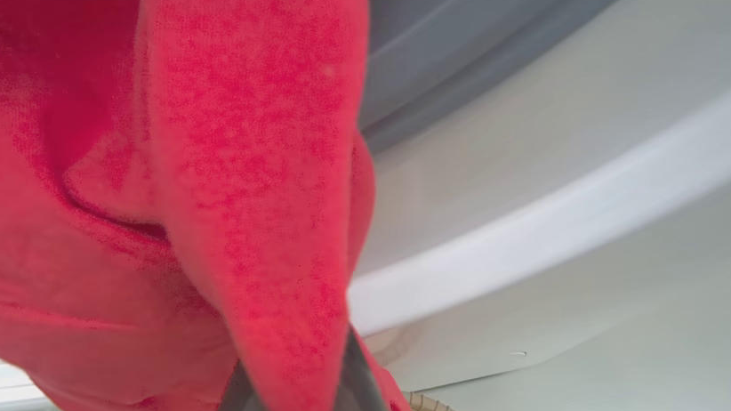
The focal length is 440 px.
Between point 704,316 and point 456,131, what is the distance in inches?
20.69

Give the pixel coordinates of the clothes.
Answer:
(83,169)

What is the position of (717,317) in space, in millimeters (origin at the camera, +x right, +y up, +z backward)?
(377, -122, -505)

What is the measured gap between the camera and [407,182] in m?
0.128

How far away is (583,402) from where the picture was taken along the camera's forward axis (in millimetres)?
411

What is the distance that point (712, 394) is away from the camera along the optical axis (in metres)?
0.445

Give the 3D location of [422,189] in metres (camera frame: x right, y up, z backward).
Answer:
(0.016, 0.004, -0.130)

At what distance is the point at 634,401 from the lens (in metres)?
0.423

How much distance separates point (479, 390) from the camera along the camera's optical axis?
398 millimetres

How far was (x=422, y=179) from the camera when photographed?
12.8 cm

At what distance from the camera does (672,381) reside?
0.445 metres

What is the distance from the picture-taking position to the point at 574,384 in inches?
16.53
